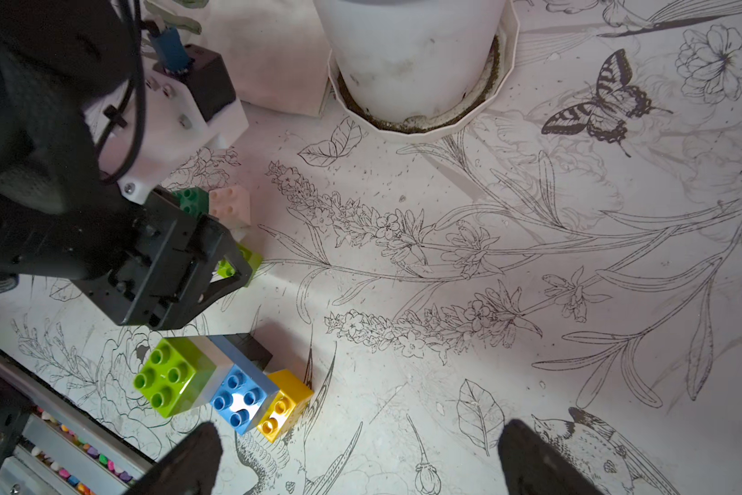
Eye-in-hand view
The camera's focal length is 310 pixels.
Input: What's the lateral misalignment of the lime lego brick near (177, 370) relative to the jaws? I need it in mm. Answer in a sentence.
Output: Relative to the jaws, the side-to-side position of the lime lego brick near (177, 370) is 105 mm to the left.
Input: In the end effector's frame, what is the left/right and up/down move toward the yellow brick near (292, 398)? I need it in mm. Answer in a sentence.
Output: The alignment correction needed for the yellow brick near (292, 398) in gripper coordinates is 50 mm to the left and 94 mm down.
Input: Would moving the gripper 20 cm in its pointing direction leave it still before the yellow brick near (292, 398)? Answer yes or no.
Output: No
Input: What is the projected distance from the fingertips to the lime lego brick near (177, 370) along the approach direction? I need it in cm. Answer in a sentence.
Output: For the fingertips to be even with the lime lego brick near (177, 370), the arm must advance 6.9 cm.
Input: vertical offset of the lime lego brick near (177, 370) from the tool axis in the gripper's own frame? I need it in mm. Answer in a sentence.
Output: The TCP, moving up or down in the tool frame to center on the lime lego brick near (177, 370), needs to go 41 mm down.
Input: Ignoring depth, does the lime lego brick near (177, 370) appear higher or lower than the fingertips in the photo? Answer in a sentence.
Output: In the photo, the lime lego brick near (177, 370) appears higher than the fingertips.
